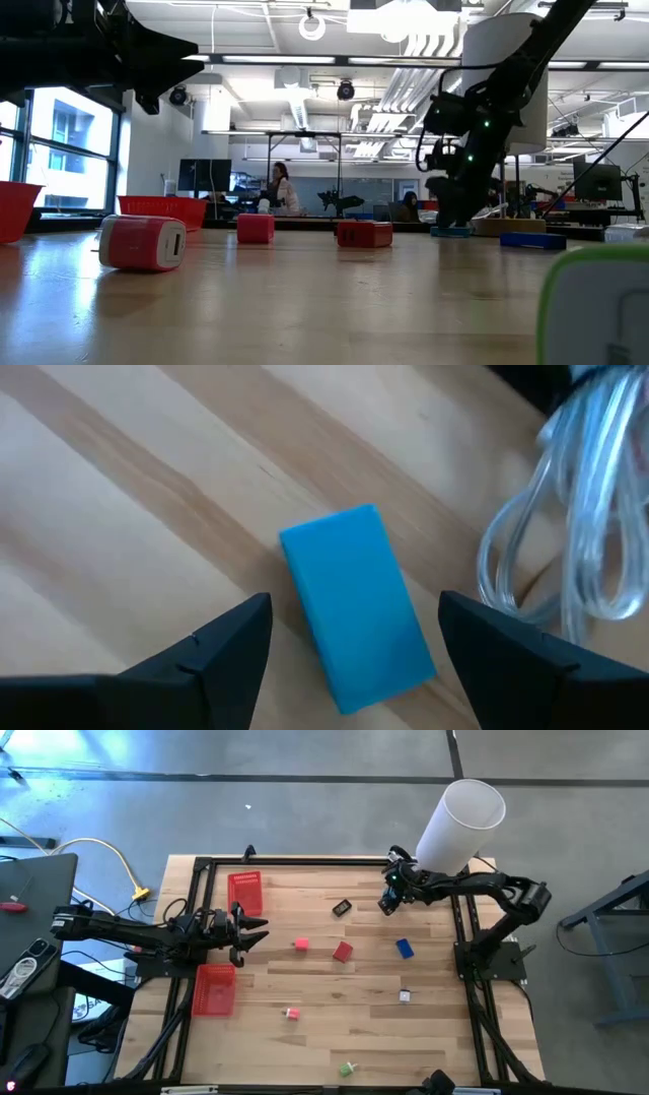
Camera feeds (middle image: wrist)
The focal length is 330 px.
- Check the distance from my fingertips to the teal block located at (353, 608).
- 9 mm
